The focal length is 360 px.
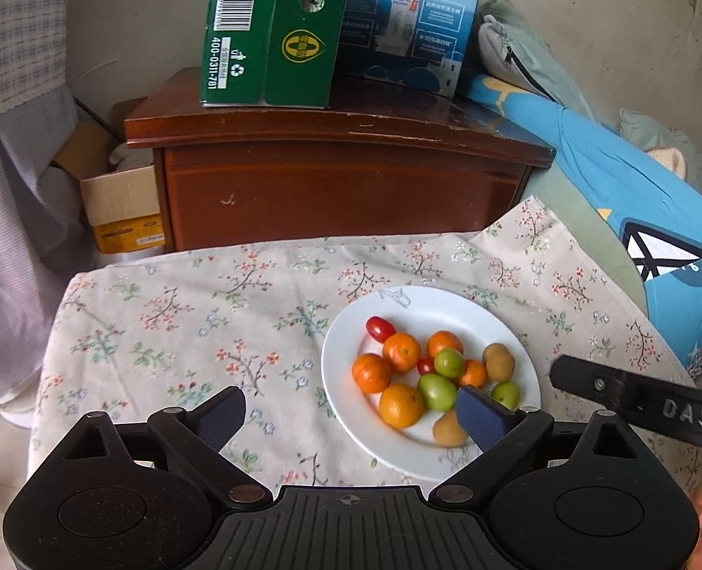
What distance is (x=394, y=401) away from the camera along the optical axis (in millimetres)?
249

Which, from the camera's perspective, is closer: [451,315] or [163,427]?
[163,427]

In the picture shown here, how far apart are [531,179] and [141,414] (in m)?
0.54

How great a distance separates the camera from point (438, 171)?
1.263 ft

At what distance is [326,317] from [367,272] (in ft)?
0.24

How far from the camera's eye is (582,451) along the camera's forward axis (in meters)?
0.06

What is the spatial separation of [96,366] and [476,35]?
669mm

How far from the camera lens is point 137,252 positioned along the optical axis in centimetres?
47.1

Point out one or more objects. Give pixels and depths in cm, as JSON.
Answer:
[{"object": "white plate", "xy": [522, 365], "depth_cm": 31.2}, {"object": "blue carton", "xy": [407, 27], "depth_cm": 44.3}, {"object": "brown wooden cabinet", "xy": [341, 184], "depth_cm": 36.6}, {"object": "cardboard box", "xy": [122, 204], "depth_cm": 40.7}, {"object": "cloth-covered table", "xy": [183, 309], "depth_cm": 31.6}, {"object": "green carton", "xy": [265, 42], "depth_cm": 23.7}]

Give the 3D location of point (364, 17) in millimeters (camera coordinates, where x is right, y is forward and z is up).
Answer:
(20, 442, 421)

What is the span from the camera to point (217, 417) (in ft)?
0.37

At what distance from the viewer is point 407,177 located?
1.252ft

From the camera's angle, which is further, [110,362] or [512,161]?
[512,161]

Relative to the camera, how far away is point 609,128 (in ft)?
2.62

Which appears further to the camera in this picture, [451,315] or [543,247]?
[543,247]

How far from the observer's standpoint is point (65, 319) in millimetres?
272

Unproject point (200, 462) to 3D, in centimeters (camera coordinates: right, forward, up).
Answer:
(-3.5, 6.9, -4.0)

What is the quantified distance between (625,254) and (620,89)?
2.958 feet
